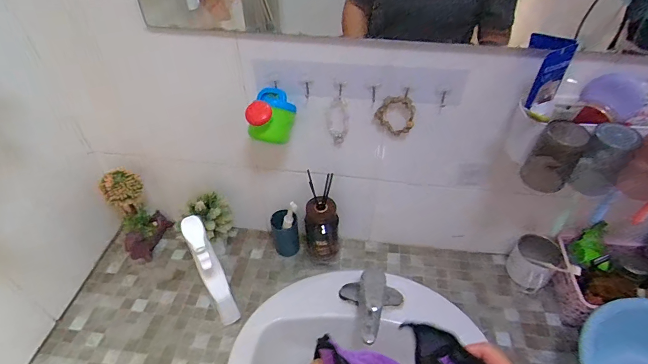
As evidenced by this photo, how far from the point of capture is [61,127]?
27.45 inches

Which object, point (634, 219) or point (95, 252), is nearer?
point (634, 219)

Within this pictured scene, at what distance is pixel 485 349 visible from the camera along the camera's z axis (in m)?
0.43

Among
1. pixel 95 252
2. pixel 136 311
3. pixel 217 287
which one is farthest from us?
pixel 95 252

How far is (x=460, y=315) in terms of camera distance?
2.338 ft

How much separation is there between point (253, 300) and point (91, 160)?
470mm

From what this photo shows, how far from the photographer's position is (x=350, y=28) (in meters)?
1.12

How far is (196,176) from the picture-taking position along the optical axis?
81.1cm

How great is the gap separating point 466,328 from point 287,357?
339 millimetres

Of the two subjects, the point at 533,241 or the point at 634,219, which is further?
the point at 533,241

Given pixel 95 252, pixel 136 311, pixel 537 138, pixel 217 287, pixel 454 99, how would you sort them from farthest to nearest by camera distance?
pixel 95 252
pixel 136 311
pixel 217 287
pixel 454 99
pixel 537 138

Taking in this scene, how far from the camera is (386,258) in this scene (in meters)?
0.82

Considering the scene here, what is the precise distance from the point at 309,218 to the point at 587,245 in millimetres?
569

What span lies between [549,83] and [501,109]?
69mm

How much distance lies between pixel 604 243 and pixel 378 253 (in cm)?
44.3

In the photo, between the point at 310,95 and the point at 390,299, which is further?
the point at 390,299

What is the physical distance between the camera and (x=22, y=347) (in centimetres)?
66.0

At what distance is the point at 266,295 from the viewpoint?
778mm

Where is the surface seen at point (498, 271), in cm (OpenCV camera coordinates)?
(37.0, 19.0, 78.3)

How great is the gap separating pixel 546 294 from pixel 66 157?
3.231ft

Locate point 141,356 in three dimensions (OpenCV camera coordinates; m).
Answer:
(-0.340, 0.326, 0.690)

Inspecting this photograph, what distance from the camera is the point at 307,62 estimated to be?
0.58m

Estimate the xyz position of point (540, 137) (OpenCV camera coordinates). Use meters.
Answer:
(0.307, -0.063, 0.524)
